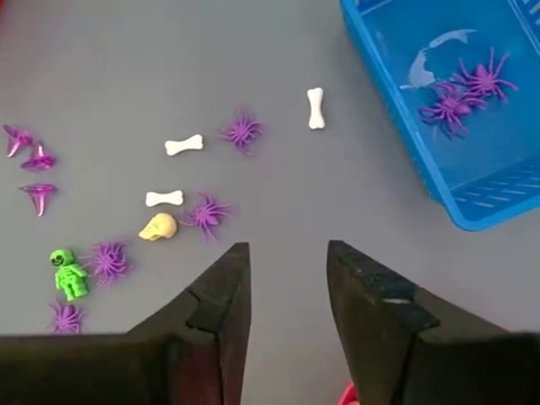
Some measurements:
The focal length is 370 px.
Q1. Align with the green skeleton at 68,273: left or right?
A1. Confirmed: left.

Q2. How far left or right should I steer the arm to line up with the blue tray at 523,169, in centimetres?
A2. Best guess: 13.3 centimetres right.

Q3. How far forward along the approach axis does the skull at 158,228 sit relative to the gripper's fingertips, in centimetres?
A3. Roughly 11.2 centimetres ahead of the tips.

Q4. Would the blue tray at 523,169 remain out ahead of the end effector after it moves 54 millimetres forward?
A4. yep

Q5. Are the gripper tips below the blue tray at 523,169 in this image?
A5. Yep.

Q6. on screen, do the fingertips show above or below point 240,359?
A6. The fingertips appear above point 240,359 in the photo.

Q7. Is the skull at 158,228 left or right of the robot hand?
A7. Left, as far as I can tell.

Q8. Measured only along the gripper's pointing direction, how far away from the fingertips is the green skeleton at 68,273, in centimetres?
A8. Close to 11.1 centimetres.

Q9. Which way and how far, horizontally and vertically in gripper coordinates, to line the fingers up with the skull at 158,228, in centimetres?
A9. Move the gripper 7.1 centimetres left and 4.1 centimetres down.

